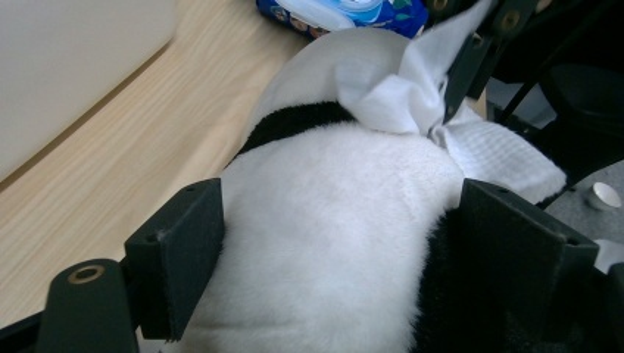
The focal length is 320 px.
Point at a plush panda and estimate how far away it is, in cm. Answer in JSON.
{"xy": [336, 278], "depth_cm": 9.1}
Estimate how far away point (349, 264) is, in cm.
9.3
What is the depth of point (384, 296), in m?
0.090
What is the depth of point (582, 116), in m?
0.337
